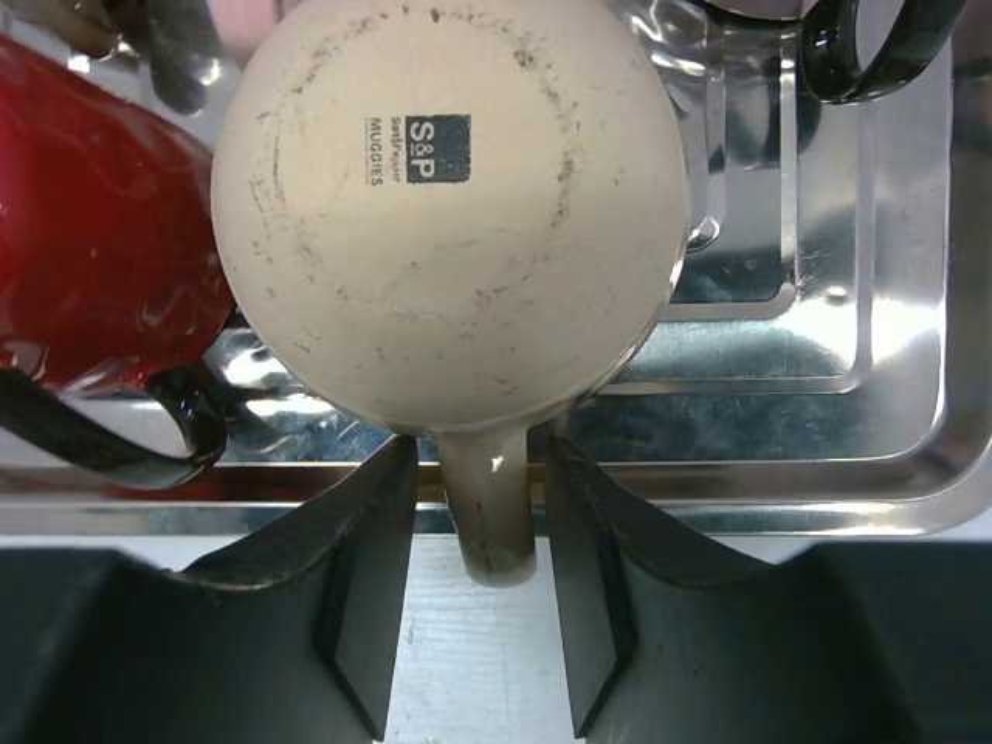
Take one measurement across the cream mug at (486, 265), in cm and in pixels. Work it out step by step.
True size ≈ 9.2 cm
Endpoints: (222, 132), (640, 343)
Apparent size = √((640 − 222)² + (343 − 132)²) = 468 px
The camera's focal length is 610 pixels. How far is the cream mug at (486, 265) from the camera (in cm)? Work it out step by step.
Distance from the camera = focal length × true size / apparent size = 610 × 9.2 / 468 = 12.0 cm
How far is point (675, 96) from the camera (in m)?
0.182
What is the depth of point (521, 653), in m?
0.193
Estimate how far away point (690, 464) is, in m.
0.186
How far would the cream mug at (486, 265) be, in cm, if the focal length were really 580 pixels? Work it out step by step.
Distance from the camera = focal length × true size / apparent size = 580 × 9.2 / 468 = 11.4 cm
